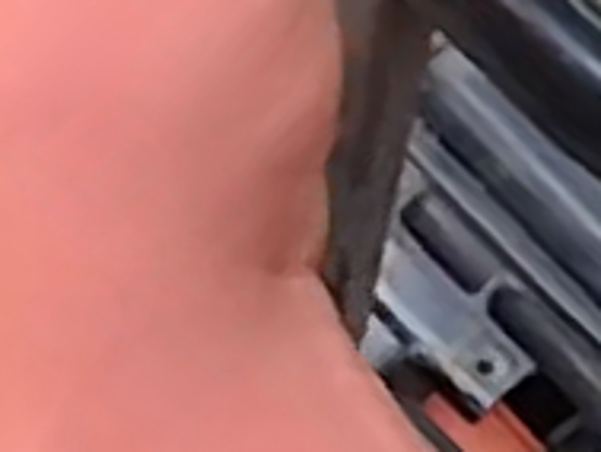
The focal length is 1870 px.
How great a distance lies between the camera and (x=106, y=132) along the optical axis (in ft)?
0.614

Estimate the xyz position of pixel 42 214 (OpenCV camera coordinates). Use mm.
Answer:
(-26, -1, 188)

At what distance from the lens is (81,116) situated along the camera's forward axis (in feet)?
0.612

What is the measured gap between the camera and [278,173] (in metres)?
0.199

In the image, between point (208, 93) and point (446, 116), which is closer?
point (208, 93)

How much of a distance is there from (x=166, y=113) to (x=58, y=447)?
0.037 metres

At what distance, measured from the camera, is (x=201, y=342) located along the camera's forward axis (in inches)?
7.71

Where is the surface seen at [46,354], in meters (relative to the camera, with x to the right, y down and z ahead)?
(-0.026, 0.013, 0.193)

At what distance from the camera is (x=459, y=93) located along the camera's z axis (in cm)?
60.4

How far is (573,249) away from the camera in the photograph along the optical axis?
0.590 metres

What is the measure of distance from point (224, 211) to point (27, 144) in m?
0.022

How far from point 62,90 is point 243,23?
0.020 m

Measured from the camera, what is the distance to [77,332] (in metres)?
0.192

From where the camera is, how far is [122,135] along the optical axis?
18.8 cm

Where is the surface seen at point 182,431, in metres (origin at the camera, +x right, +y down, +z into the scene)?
(-0.012, 0.021, 0.197)

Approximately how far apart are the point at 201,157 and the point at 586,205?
1.361 ft

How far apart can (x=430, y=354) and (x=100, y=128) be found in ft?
1.205

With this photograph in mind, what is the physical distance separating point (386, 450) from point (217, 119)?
0.155 ft

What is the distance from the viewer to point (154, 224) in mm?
190
